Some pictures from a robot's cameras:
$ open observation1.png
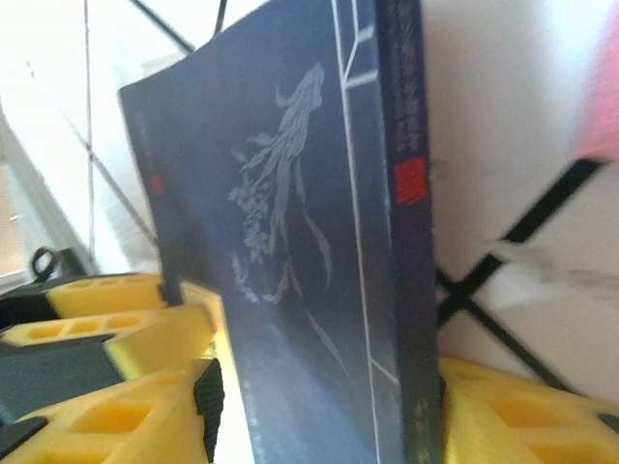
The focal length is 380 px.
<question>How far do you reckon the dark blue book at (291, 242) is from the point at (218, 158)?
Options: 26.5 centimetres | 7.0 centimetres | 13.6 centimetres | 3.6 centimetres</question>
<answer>3.6 centimetres</answer>
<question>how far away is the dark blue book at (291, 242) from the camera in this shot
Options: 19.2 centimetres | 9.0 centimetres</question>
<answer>9.0 centimetres</answer>
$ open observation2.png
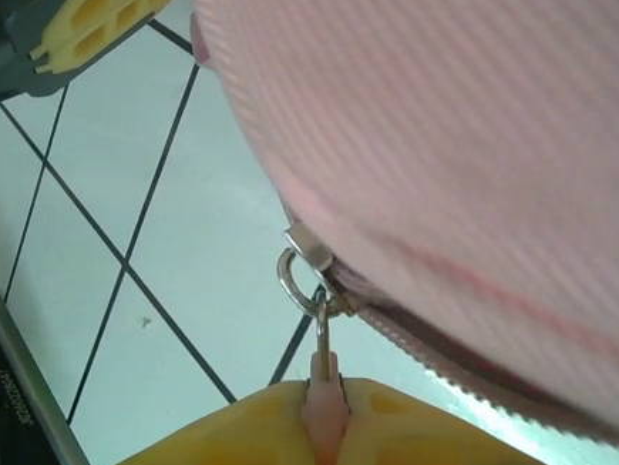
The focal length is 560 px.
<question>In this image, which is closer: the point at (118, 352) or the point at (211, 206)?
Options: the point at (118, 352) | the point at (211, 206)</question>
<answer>the point at (211, 206)</answer>
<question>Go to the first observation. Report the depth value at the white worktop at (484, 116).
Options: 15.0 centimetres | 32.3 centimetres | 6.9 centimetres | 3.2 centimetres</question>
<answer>6.9 centimetres</answer>
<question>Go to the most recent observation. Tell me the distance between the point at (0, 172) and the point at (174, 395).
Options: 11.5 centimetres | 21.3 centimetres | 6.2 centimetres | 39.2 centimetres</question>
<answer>21.3 centimetres</answer>
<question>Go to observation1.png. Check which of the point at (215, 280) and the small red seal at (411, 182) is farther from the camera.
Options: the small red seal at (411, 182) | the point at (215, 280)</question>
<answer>the point at (215, 280)</answer>
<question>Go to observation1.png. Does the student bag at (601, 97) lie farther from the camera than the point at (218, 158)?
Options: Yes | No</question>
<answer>No</answer>
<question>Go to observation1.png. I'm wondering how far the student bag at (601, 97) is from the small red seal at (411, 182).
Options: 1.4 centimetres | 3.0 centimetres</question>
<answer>3.0 centimetres</answer>
